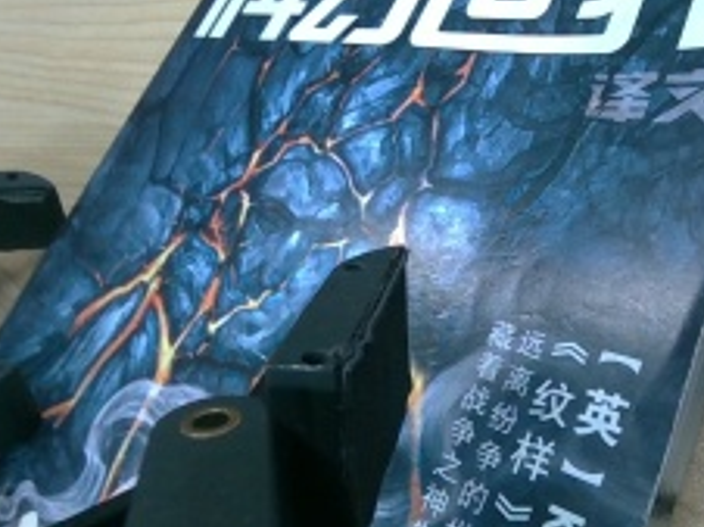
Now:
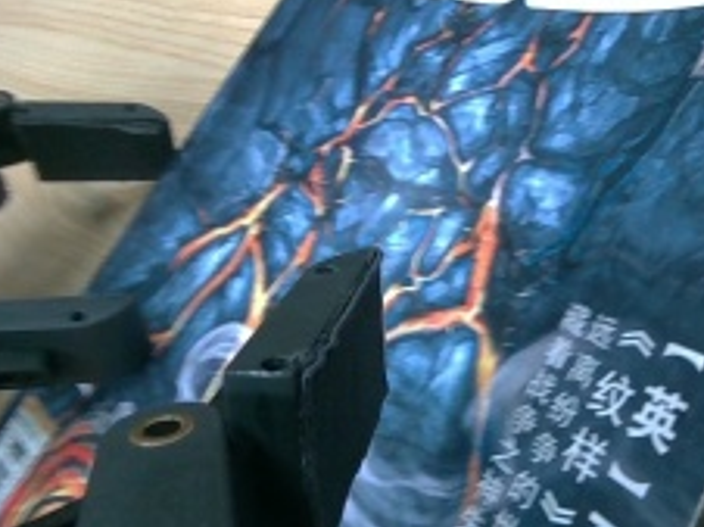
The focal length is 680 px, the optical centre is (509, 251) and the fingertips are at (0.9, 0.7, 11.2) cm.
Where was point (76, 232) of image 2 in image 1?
out of view
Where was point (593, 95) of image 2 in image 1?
[488, 127]
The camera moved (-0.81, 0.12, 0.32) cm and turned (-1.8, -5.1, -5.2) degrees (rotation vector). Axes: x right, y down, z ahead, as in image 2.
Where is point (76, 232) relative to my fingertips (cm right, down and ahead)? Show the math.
Match in image 1: out of view, so can't triangulate
Depth by eye ≈ 22.6 cm
Right of the camera ≈ -14.6 cm
Down from the camera ≈ -0.7 cm
From the fingertips = (right, down, depth) - fingertips = (-14.6, -0.7, 22.6) - (0.9, 0.7, 11.2) = (-15.5, -1.4, 11.4) cm
Would closing now pinch that exact spot? no
